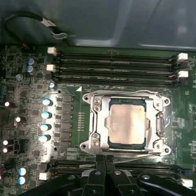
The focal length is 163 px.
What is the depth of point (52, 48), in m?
0.18
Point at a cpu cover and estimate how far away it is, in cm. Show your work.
Location: (101, 122)
Endpoints: (90, 124), (163, 124)
Size in the image = 163 − 90 = 73 px
Real size ≈ 8.2 cm
Depth = focal length × real size / size in the image = 163 × 8.2 / 73 = 18.3 cm
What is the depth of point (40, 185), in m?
0.10
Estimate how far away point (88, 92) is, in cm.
19.1
